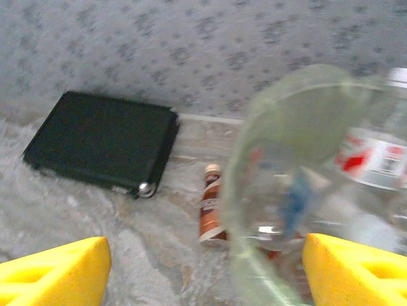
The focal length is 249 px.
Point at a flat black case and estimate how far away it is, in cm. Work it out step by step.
Location: (102, 141)
Endpoints: (44, 121), (168, 157)
Size in the image = sqrt((168 - 44)**2 + (157 - 121)**2) = 129 px
Physical size ~ 29.8 cm
Distance from the camera = focal length * physical size / size in the image = 249 * 29.8 / 129 = 57.5 cm
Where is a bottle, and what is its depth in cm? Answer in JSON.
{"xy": [211, 206], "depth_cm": 45.1}
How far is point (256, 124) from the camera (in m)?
0.26
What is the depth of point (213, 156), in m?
0.57
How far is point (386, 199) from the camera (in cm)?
26.4
